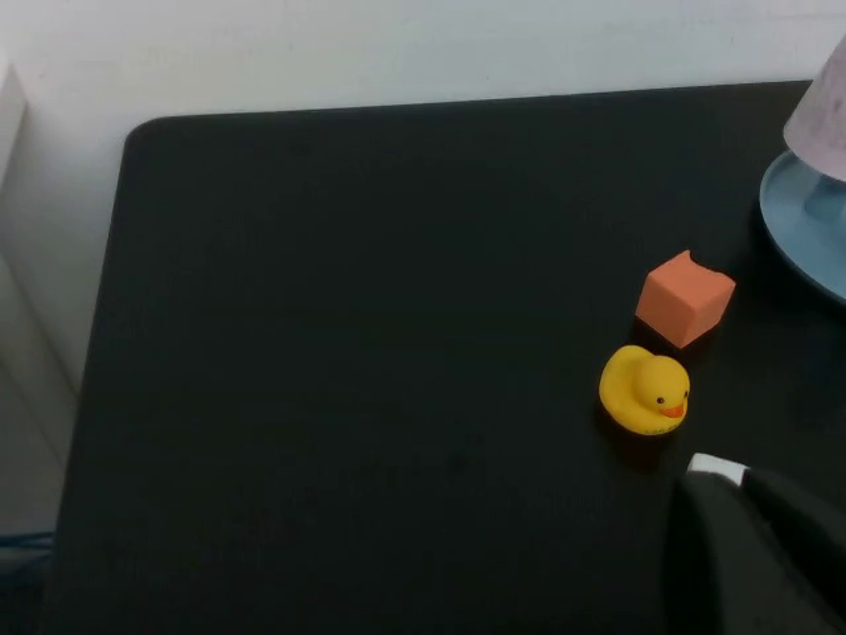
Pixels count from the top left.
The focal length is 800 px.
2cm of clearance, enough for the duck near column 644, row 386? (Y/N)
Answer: N.
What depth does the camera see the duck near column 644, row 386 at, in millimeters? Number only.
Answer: 442
